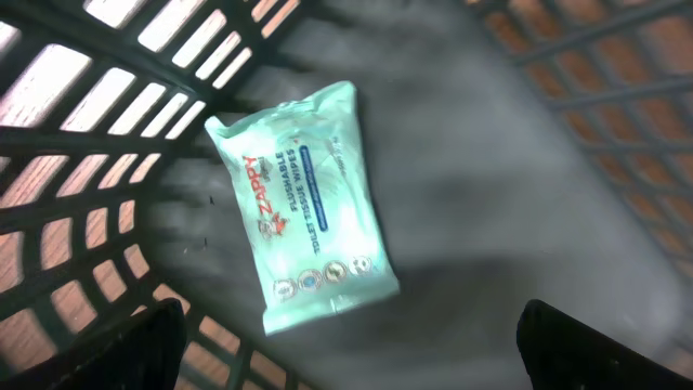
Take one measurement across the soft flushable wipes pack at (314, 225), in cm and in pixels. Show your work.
Real size ≈ 12.7 cm
Endpoints: (279, 105), (340, 311)
Size in the image = √((340 - 279)² + (311 - 105)²) = 215 px
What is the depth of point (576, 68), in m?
0.177
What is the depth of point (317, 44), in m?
0.200
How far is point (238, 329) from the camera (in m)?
0.223
